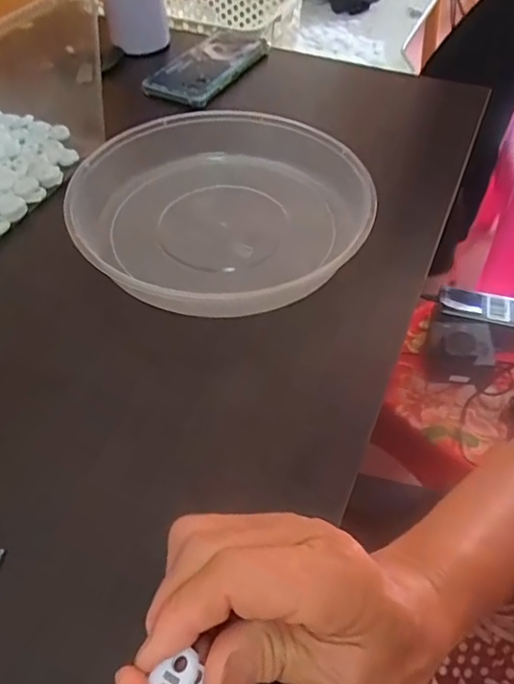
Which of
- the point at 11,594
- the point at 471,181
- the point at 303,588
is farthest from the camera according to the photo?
the point at 471,181

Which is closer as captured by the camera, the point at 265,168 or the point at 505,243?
the point at 265,168

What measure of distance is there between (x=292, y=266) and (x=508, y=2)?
72.6 centimetres

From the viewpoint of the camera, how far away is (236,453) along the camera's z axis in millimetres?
340

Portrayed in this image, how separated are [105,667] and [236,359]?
0.624 feet

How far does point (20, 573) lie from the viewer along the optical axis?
0.934 feet

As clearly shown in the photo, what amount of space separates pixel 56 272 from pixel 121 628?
0.257 meters

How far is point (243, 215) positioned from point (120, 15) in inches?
14.53

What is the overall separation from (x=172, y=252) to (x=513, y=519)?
0.974 feet

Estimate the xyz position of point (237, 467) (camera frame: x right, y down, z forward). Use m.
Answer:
(-0.012, 0.078, 0.338)

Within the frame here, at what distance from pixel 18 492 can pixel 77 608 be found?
0.234 ft

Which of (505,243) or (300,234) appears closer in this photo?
(300,234)

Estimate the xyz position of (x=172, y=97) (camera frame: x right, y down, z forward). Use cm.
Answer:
(-9.2, -26.5, 59.1)

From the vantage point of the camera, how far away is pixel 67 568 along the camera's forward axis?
11.66 inches

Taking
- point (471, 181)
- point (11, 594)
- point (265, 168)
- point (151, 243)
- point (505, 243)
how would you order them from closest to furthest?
point (11, 594) < point (151, 243) < point (265, 168) < point (471, 181) < point (505, 243)

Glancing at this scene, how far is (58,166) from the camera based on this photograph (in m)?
0.494

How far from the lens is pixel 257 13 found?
0.899 meters

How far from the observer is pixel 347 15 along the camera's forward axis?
103.9cm

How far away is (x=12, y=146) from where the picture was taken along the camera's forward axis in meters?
0.522

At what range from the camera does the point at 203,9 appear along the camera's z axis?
3.074 feet

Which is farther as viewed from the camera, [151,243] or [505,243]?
[505,243]

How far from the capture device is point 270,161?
512 millimetres

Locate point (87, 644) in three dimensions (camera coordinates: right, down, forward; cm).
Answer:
(-8.8, 15.7, 28.3)
